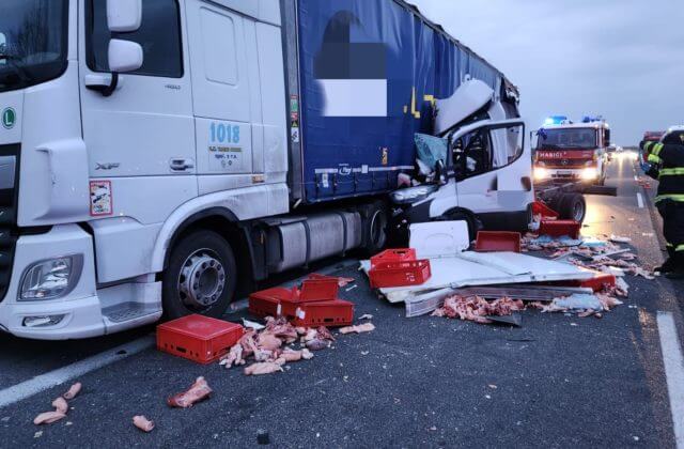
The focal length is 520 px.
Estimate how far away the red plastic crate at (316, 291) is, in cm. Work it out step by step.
Edge pixels: (299, 290), (339, 288)
Physical size ~ 35.3 cm
Apparent size = sqrt((339 - 299)**2 + (290 - 288)**2) = 40 px
Distance from the camera = focal length * physical size / apparent size = 520 * 35.3 / 40 = 458.9 cm
